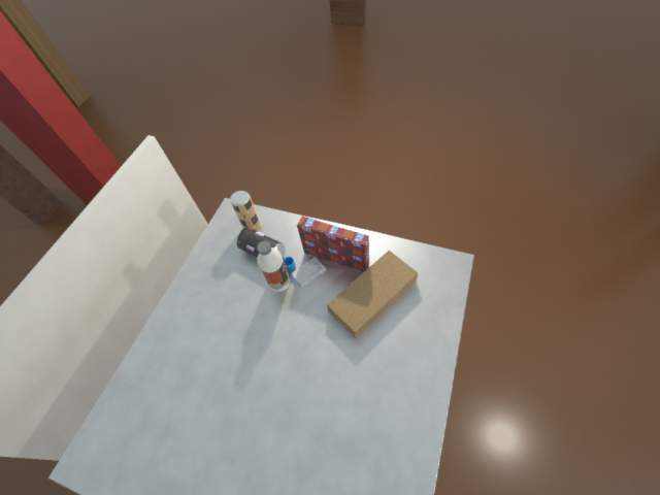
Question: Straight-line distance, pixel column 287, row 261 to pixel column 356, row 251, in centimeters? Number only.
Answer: 20

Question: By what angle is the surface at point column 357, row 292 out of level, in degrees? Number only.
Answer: 0

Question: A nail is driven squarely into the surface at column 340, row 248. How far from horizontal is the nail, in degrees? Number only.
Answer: 0

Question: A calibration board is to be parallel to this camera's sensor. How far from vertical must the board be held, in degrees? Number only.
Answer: 57

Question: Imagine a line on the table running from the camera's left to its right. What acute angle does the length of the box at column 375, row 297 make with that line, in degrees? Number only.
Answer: 42

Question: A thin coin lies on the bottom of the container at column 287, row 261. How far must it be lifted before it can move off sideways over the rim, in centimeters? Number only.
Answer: 3

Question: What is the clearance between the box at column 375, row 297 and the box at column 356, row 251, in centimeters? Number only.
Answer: 1

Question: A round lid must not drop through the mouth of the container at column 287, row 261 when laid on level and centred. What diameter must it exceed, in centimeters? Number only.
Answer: 3

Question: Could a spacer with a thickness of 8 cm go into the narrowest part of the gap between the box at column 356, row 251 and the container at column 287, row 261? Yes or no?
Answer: No.

